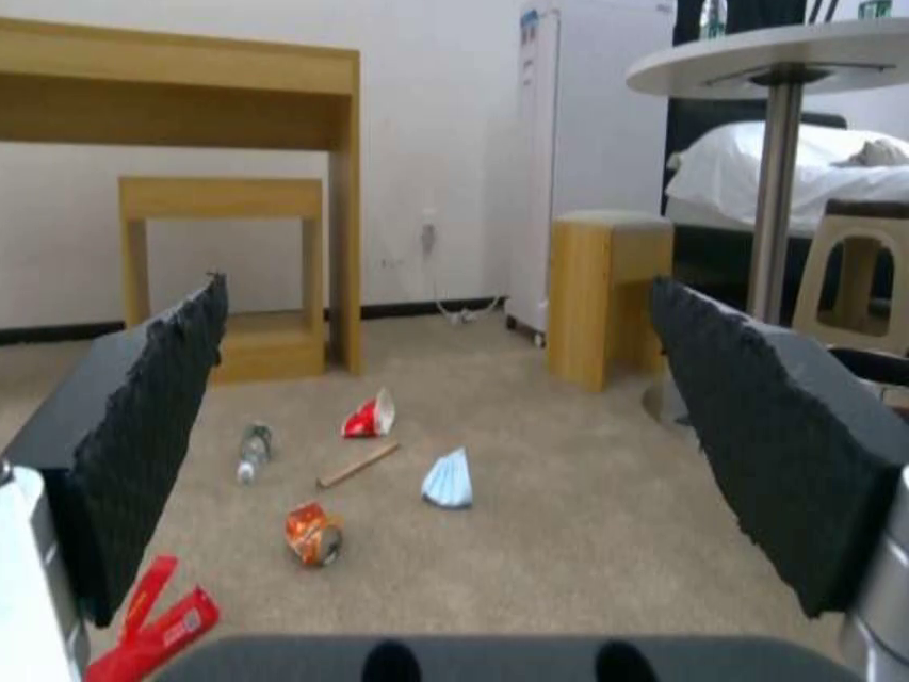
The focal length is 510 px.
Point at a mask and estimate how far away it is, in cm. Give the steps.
Location: (448, 477)
Opposite edges: (422, 482), (470, 477)
Span in pixels = sqrt((470 - 422)^2 + (482 - 477)^2) = 48 px
Physical span: about 9.5 cm
Distance = focal length * physical span / span in pixels = 510 * 9.5 / 48 = 100.9 cm
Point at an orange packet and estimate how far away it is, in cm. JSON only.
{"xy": [314, 533], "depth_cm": 83.8}
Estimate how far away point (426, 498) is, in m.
1.022
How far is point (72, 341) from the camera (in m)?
1.890
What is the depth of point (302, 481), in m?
1.070
